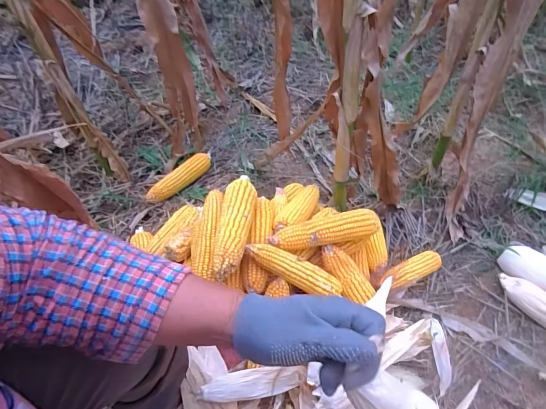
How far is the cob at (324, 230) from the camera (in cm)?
72.5
